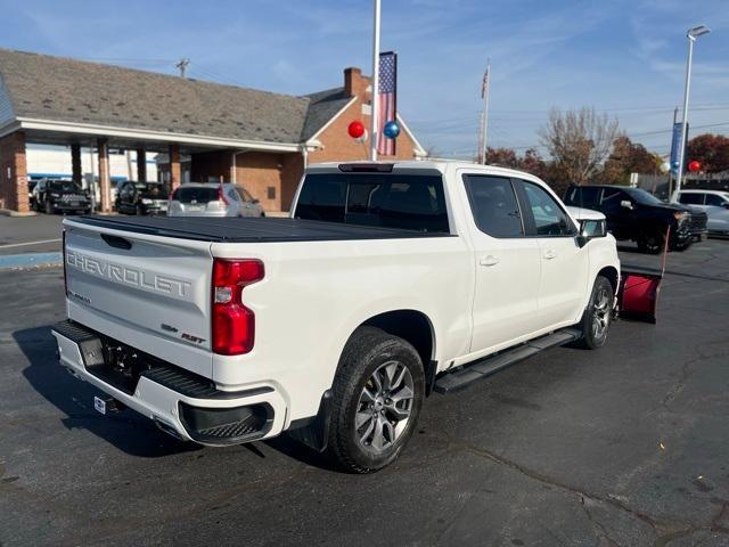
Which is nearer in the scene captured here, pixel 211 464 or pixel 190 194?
pixel 211 464

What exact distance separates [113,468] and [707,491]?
3585 mm

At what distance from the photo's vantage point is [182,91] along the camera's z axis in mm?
30344

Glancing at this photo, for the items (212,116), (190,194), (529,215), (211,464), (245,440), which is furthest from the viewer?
(212,116)

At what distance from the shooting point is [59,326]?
408 cm

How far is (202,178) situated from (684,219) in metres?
25.1

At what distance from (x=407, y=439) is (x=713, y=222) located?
2246cm

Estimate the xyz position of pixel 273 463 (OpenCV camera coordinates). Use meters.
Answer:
(-0.58, 1.21, 3.83)

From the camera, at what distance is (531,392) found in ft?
17.3

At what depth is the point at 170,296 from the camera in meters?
3.12

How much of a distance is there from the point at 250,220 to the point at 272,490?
2.33 metres

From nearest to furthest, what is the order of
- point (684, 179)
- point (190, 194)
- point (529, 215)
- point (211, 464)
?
point (211, 464) → point (529, 215) → point (190, 194) → point (684, 179)

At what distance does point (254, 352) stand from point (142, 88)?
2918cm

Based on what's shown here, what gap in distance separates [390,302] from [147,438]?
199 centimetres

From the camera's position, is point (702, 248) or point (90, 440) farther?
point (702, 248)

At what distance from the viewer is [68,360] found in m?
3.86

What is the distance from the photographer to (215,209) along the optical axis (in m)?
17.2

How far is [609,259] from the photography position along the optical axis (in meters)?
6.58

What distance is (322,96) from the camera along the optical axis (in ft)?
117

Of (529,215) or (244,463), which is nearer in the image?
(244,463)

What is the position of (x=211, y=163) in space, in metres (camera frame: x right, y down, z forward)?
(-8.26, -5.93, 32.47)

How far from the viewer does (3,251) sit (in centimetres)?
1366

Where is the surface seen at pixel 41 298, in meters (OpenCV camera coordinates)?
(-4.67, 0.35, 8.70)
